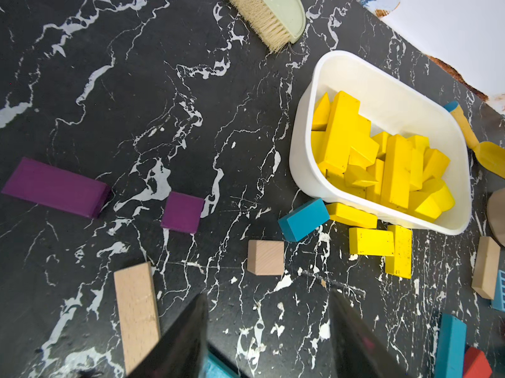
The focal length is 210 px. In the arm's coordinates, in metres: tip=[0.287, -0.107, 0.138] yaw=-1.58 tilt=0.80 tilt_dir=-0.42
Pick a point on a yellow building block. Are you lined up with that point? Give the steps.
Yellow building block: pixel (344, 214)
Where the gripper would land if it went straight down: (220, 270)
Offset right in the image ~ 0.131 m
Offset up in the image ~ 0.053 m
Image right, in the arm's axes = (cos(yaw), sin(yaw)) = (cos(-1.58), sin(-1.58)) = (-0.009, -1.000)
Image up, in the arm's axes = (-sin(yaw), cos(yaw)) = (1.000, -0.009)
Move = offset right * image right + offset up * image up = 0.131 * (-0.009, -1.000) + 0.053 * (1.000, -0.009) = (0.052, -0.131) m
New position = tip + move = (0.287, -0.107) + (0.052, -0.131) = (0.339, -0.238) m
Length of the move = sqrt(0.052**2 + (-0.131)**2) = 0.141 m
Lined up (within 0.02 m)? 0.141 >= 0.02, so no
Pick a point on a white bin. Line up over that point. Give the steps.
White bin: pixel (401, 112)
Where the gripper would land if it went straight down: (220, 270)
Offset right in the image ~ 0.234 m
Offset up in the image ~ 0.192 m
Image right, in the arm's axes = (cos(yaw), sin(yaw)) = (cos(-1.58), sin(-1.58)) = (-0.009, -1.000)
Image up, in the arm's axes = (-sin(yaw), cos(yaw)) = (1.000, -0.009)
Move = offset right * image right + offset up * image up = 0.234 * (-0.009, -1.000) + 0.192 * (1.000, -0.009) = (0.190, -0.236) m
New position = tip + move = (0.287, -0.107) + (0.190, -0.236) = (0.477, -0.343) m
Length of the move = sqrt(0.190**2 + (-0.236)**2) = 0.303 m
Lined up before moving (within 0.02 m)? 0.303 >= 0.02, so no
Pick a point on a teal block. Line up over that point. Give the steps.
Teal block: pixel (452, 335)
Where the gripper would land if it went straight down: (220, 270)
Offset right in the image ~ 0.299 m
Offset up in the image ~ -0.085 m
Image right, in the arm's axes = (cos(yaw), sin(yaw)) = (cos(-1.58), sin(-1.58)) = (-0.009, -1.000)
Image up, in the arm's axes = (-sin(yaw), cos(yaw)) = (1.000, -0.009)
Move = offset right * image right + offset up * image up = 0.299 * (-0.009, -1.000) + (-0.085) * (1.000, -0.009) = (-0.088, -0.298) m
New position = tip + move = (0.287, -0.107) + (-0.088, -0.298) = (0.199, -0.405) m
Length of the move = sqrt((-0.088)**2 + (-0.298)**2) = 0.311 m
Lined up before moving (within 0.02 m)? 0.311 >= 0.02, so no
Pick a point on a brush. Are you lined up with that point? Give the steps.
Brush: pixel (275, 17)
Where the gripper would land if it went straight down: (220, 270)
Offset right in the image ~ 0.055 m
Offset up in the image ~ 0.306 m
Image right, in the arm's axes = (cos(yaw), sin(yaw)) = (cos(-1.58), sin(-1.58)) = (-0.009, -1.000)
Image up, in the arm's axes = (-sin(yaw), cos(yaw)) = (1.000, -0.009)
Move = offset right * image right + offset up * image up = 0.055 * (-0.009, -1.000) + 0.306 * (1.000, -0.009) = (0.306, -0.058) m
New position = tip + move = (0.287, -0.107) + (0.306, -0.058) = (0.593, -0.165) m
Length of the move = sqrt(0.306**2 + (-0.058)**2) = 0.311 m
Lined up (within 0.02 m)? 0.311 >= 0.02, so no
